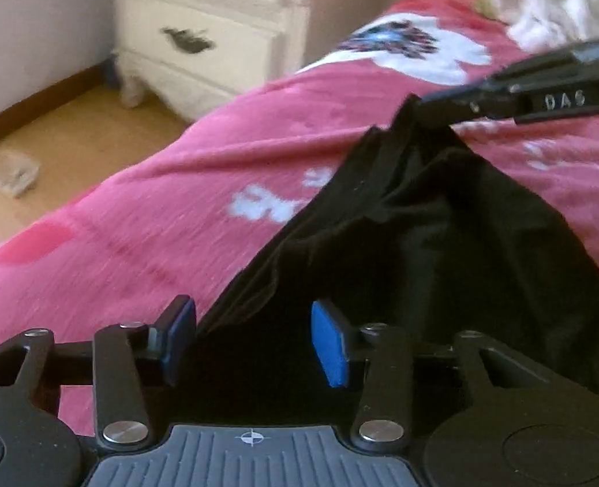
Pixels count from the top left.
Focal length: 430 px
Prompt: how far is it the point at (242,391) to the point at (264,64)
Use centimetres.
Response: 74.6 cm.

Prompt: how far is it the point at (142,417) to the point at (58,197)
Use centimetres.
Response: 93.5 cm.

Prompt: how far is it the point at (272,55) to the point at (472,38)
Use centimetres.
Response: 39.8 cm.

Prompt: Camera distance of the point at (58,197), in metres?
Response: 0.844 m.

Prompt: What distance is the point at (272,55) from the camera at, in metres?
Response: 0.759 m.

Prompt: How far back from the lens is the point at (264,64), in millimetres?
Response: 782 mm.

